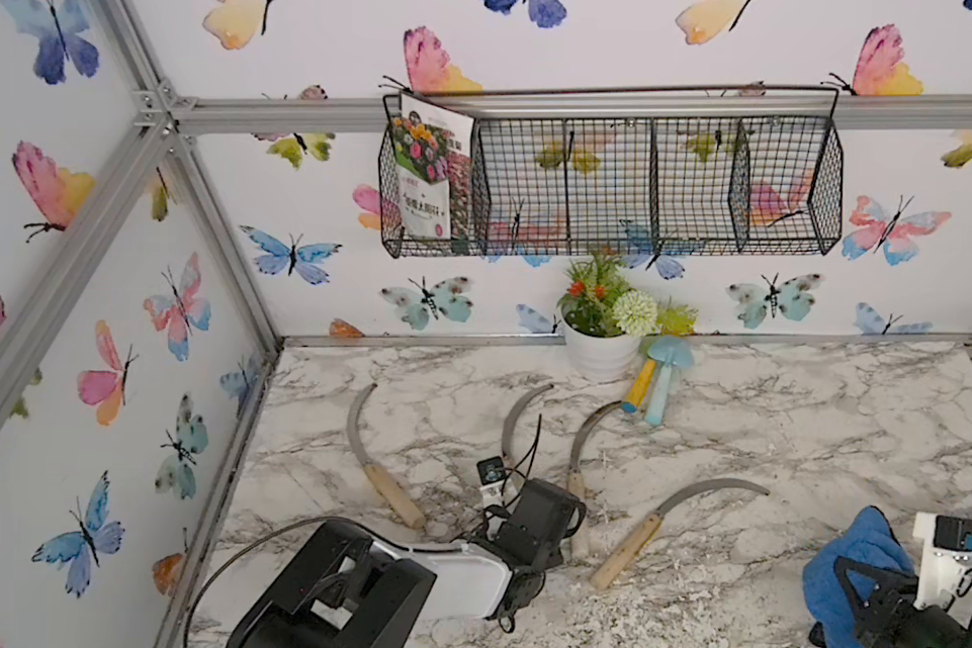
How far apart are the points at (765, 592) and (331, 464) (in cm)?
62.1
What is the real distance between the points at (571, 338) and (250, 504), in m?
0.502
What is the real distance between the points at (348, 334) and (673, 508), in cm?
62.5
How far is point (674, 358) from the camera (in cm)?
118.4
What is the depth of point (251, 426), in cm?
118.5
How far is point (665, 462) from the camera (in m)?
1.087
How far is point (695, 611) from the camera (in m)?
0.941
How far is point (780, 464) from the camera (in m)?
1.084
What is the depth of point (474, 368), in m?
1.198
